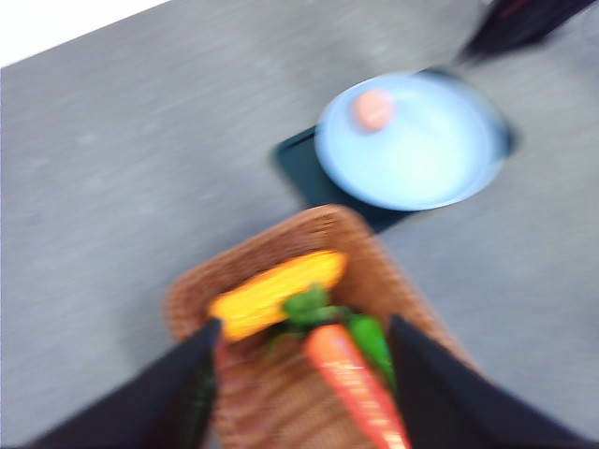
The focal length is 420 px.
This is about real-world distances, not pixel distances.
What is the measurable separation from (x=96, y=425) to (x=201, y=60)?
63.5 cm

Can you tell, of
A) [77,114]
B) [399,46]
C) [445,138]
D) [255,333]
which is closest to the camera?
[255,333]

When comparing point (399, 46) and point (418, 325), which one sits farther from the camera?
point (399, 46)

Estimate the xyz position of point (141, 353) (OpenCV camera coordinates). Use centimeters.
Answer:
(-16.9, 12.9, 42.5)

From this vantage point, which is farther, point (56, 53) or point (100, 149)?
point (56, 53)

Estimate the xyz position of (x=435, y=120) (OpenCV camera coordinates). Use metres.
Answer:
(0.161, -0.135, 0.554)

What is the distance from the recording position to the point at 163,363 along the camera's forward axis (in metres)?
0.096

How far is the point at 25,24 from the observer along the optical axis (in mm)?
605

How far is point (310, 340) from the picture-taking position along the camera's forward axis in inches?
14.83

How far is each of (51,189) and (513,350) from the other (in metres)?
0.551

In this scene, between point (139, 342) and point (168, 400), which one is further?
point (139, 342)

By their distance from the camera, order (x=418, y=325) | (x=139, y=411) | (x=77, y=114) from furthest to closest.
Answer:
(x=77, y=114) → (x=418, y=325) → (x=139, y=411)

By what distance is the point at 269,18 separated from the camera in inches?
26.43

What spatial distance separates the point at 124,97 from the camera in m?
0.598

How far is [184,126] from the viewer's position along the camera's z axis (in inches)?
22.35

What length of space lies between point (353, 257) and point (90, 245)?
30.0cm

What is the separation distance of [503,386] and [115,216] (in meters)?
0.452

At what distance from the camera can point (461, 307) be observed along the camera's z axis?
434 millimetres

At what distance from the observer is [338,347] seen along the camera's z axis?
36.7 cm

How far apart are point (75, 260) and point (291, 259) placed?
0.826 ft

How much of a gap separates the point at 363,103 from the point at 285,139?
0.369 feet

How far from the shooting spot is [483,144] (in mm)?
525

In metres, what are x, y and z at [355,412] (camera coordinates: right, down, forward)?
(0.036, 0.158, 0.355)
